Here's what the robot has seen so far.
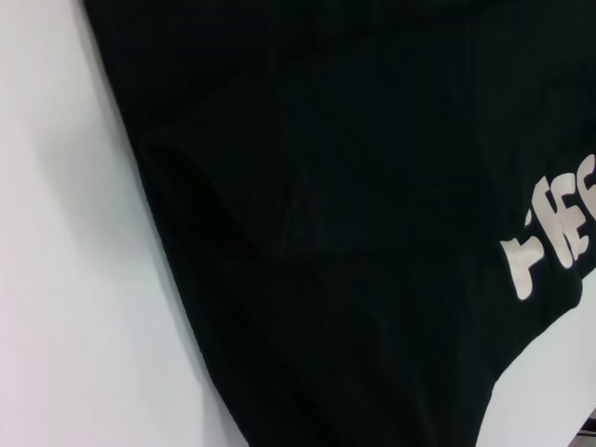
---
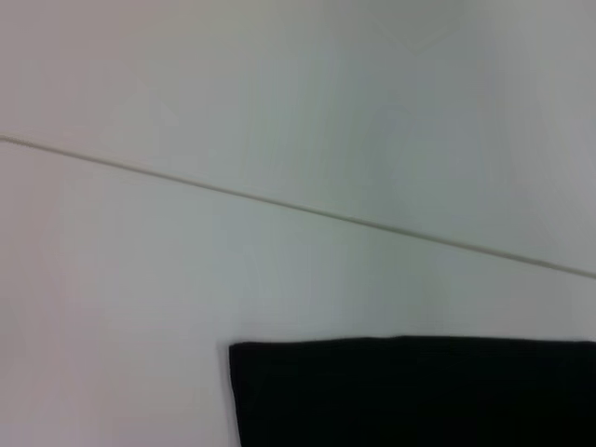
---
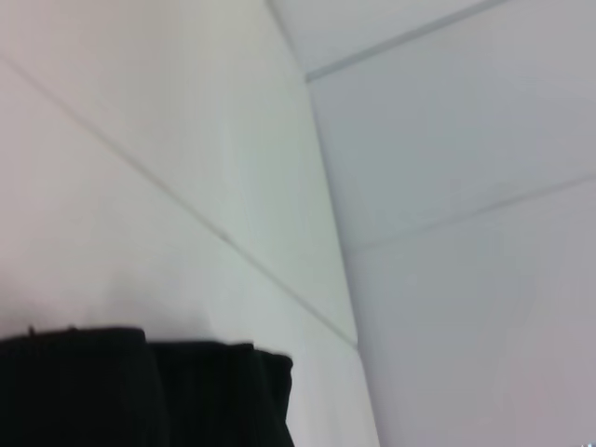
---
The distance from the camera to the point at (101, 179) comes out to 36.5 centimetres.
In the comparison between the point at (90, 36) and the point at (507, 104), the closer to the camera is the point at (90, 36).
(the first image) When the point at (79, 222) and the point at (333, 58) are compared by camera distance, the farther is the point at (333, 58).
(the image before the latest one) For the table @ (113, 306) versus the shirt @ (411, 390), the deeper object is the shirt.
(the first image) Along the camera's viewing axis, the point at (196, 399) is 17.8 centimetres out.
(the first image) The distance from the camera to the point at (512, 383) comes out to 30.6 centimetres.
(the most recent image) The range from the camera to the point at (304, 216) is 82.2 centimetres.
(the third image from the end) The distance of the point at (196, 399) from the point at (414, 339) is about 11.5 centimetres.
